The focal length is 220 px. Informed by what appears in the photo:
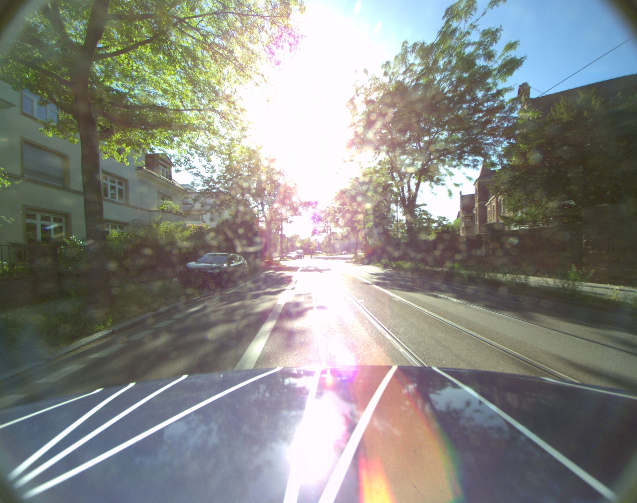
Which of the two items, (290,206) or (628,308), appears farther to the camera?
(290,206)

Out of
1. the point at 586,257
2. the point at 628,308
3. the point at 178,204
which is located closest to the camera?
the point at 628,308

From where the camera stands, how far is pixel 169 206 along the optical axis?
21424 mm

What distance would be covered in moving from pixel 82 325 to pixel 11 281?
398 centimetres

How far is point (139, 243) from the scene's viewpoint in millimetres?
10867

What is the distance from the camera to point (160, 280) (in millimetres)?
12117

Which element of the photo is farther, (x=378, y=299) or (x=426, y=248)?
(x=426, y=248)

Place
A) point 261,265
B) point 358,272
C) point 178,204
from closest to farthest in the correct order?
1. point 358,272
2. point 261,265
3. point 178,204

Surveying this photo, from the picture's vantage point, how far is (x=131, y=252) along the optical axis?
10338 millimetres

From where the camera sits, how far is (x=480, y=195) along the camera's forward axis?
55296 mm

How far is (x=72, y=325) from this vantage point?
15.8 ft

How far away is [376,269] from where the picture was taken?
63.9 feet

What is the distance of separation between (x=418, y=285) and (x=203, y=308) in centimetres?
904

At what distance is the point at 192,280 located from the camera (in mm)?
9567

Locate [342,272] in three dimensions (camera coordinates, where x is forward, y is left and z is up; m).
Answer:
(16.62, -1.73, -1.41)

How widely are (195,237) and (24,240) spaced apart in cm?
1139

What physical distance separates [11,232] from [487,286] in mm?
20560

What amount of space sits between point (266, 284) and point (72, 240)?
10.4 m

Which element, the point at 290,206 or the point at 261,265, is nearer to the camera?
the point at 261,265

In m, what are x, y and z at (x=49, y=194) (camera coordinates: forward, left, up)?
(11.48, 13.88, 3.05)

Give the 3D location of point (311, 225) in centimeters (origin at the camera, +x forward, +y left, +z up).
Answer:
(7237, 248, 936)

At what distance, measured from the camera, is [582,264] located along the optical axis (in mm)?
8569

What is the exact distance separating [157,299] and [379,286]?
848 cm
